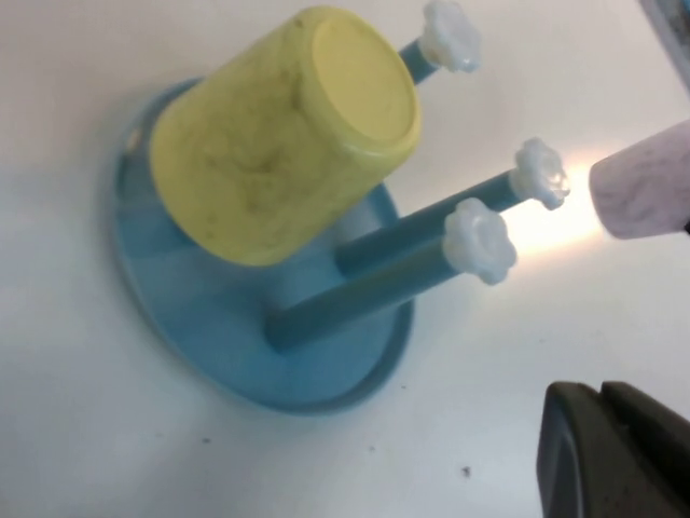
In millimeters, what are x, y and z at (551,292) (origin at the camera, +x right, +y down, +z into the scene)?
(173, 21, 538)

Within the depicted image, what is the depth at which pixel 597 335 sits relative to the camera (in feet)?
1.835

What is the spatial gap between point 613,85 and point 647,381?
36.6 cm

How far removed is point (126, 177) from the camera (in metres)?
0.321

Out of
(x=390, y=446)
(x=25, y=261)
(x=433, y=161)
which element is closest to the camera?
(x=25, y=261)

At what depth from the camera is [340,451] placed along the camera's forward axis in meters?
0.356

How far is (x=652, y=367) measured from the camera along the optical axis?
598mm

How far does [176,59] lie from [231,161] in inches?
7.14

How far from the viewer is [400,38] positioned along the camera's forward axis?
0.524 meters

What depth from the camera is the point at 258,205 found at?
0.227 m

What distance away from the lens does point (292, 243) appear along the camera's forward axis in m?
0.251

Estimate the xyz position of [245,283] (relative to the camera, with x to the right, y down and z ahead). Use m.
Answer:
(-0.050, 0.008, 0.338)

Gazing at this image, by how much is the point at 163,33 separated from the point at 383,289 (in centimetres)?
20.9

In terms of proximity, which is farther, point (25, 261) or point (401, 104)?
point (25, 261)

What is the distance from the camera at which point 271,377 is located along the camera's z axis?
1.077 ft

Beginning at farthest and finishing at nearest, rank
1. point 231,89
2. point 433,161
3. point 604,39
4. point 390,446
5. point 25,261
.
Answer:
point 604,39, point 433,161, point 390,446, point 25,261, point 231,89

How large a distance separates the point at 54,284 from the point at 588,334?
1.399 feet

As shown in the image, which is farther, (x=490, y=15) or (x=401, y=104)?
(x=490, y=15)

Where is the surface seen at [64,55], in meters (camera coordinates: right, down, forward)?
(-0.139, -0.106, 0.329)

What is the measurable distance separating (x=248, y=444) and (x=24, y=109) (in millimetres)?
192

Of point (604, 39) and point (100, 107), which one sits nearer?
point (100, 107)

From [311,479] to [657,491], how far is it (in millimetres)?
279

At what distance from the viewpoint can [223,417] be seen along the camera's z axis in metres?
0.318
